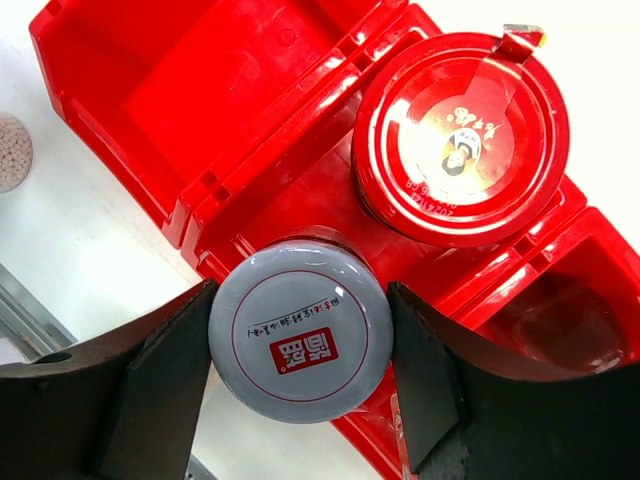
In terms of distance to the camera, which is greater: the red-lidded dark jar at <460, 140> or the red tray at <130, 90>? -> red tray
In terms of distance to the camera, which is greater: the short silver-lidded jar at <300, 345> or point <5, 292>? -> point <5, 292>
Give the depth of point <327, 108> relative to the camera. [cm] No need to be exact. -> 18
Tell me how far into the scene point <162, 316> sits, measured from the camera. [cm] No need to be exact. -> 10
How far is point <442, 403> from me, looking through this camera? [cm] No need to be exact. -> 8
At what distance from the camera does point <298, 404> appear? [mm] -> 122
